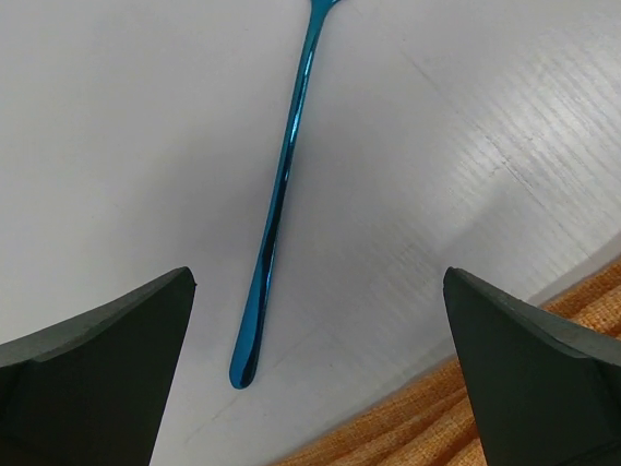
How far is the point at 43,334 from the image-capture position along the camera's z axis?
0.090m

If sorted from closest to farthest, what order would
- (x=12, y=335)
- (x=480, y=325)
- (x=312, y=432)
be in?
1. (x=480, y=325)
2. (x=312, y=432)
3. (x=12, y=335)

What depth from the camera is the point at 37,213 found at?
20.0 centimetres

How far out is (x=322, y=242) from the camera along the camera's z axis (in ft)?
0.552

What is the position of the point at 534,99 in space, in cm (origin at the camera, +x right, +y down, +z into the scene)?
(7.5, -4.5, 14.0)

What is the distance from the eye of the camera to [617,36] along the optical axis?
0.131 meters

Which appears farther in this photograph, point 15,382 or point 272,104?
point 272,104

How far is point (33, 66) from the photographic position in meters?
0.186

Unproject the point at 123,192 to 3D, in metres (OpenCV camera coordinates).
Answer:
(-0.081, -0.017, 0.186)

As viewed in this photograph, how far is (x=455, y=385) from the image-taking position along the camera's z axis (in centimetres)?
16.0

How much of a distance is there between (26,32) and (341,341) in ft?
0.611

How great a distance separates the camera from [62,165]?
19.2 cm

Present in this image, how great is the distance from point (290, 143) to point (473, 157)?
0.067m

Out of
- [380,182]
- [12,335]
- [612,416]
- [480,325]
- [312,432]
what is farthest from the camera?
[12,335]

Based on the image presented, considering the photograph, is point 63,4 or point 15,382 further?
point 63,4

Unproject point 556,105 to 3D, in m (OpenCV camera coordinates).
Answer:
(0.082, -0.042, 0.139)

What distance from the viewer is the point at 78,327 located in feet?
0.304

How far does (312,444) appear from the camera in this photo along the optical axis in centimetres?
18.6

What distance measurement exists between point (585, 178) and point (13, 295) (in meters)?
0.255

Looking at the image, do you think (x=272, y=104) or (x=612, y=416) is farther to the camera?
(x=272, y=104)

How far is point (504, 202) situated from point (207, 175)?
4.48 inches

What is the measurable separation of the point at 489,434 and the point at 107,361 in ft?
0.315

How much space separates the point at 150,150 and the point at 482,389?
0.152 m
